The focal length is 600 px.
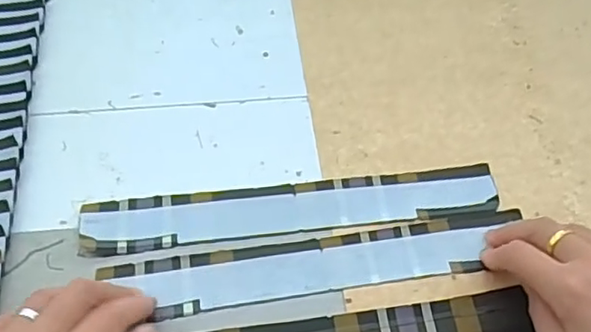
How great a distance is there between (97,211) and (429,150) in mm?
221

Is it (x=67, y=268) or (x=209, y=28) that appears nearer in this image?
(x=67, y=268)

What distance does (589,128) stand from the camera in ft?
1.40

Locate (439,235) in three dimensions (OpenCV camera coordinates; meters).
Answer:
(0.090, 0.044, 0.373)

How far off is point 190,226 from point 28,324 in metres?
0.11

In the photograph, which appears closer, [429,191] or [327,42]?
[429,191]

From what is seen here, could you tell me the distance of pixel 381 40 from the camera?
1.505ft

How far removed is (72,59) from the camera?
42.8 centimetres

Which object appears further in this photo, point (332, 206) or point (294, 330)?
point (332, 206)

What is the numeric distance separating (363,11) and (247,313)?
25.9cm

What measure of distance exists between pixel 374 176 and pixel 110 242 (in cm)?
17.1

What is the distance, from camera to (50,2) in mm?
453

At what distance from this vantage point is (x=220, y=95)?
1.395ft

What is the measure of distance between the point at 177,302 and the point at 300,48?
0.21 meters

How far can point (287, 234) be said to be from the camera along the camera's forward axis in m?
0.37

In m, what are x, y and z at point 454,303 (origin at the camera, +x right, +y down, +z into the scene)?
(0.092, 0.080, 0.349)

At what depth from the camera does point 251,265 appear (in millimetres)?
354

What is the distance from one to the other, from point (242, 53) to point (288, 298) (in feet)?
0.63

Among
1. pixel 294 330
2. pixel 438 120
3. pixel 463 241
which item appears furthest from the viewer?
pixel 438 120

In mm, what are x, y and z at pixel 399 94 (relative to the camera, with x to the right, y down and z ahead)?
(75, -52, 434)

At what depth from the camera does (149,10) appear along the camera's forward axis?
46.4cm

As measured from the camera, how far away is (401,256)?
1.194 feet

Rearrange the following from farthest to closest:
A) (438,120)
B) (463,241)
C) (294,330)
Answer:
1. (438,120)
2. (463,241)
3. (294,330)
